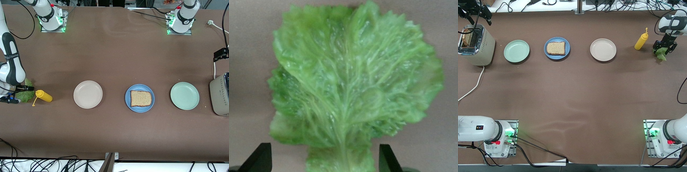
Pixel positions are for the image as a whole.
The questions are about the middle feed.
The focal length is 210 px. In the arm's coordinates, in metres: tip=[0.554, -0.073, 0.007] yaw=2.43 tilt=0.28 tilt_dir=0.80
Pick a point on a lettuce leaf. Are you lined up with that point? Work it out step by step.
Lettuce leaf: at (352, 101)
Going straight down, the gripper lands at: (327, 150)
Error right in the picture ~ 0.019 m
Error up in the picture ~ 0.052 m
Picture right, in the arm's axes = (cos(yaw), sin(yaw)) = (cos(2.43), sin(2.43)) = (-0.757, 0.653)
Picture up, in the arm's axes = (-sin(yaw), cos(yaw)) = (-0.653, -0.757)
Move = error right * picture right + error up * picture up = 0.019 * (-0.757, 0.653) + 0.052 * (-0.653, -0.757) = (-0.048, -0.027) m
Target = tip + move = (0.554, -0.073) + (-0.048, -0.027) = (0.506, -0.100) m
Length of the move = sqrt((-0.048)**2 + (-0.027)**2) = 0.055 m
Lined up (within 0.02 m)? 0.055 >= 0.02, so no
